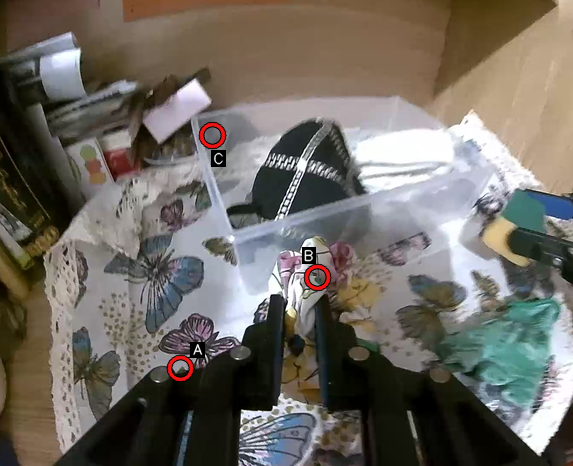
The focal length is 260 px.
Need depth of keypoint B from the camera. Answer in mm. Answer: It's roughly 123 mm from the lens.
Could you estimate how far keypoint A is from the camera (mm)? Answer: 139 mm, roughly.
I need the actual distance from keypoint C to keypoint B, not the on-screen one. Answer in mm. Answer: About 189 mm.
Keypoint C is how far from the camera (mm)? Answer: Keypoint C sits about 241 mm away.
